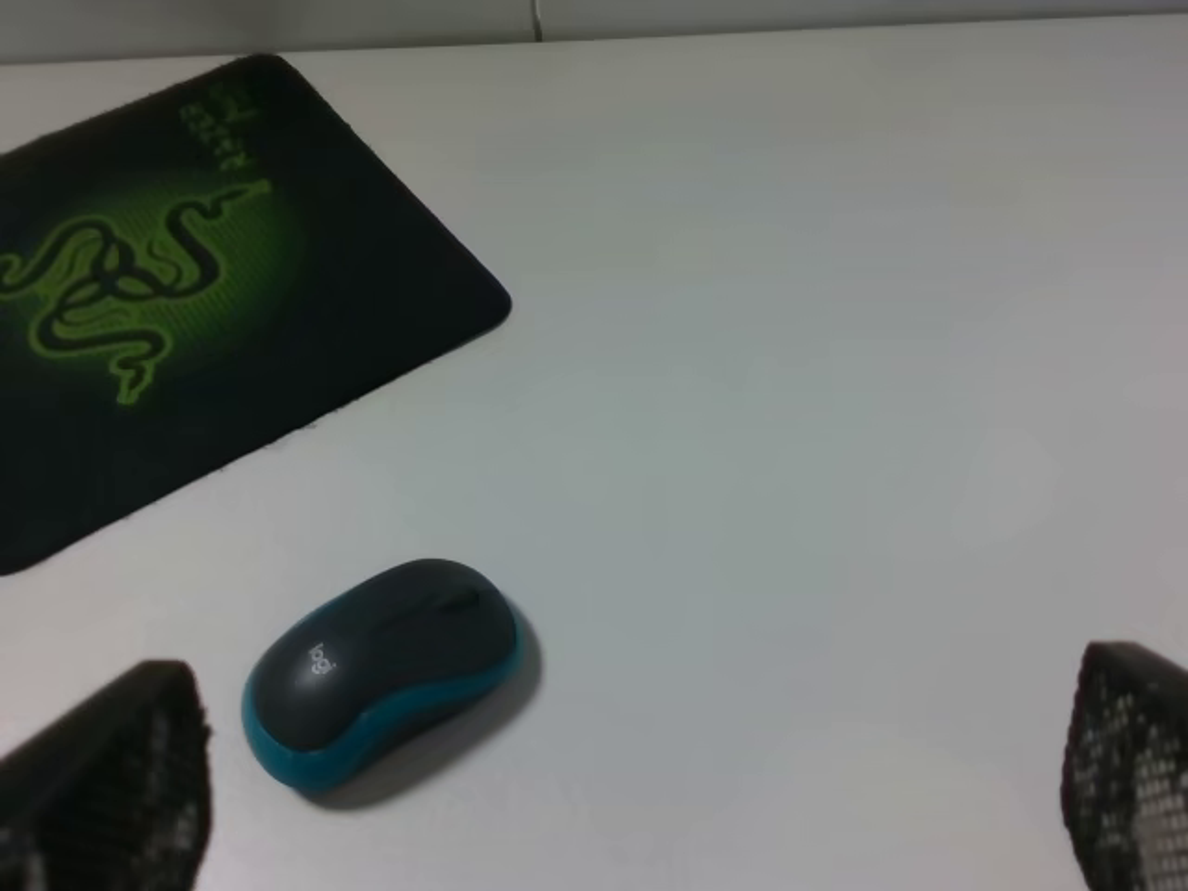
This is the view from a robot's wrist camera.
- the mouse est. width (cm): 5
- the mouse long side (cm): 10
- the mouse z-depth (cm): 38
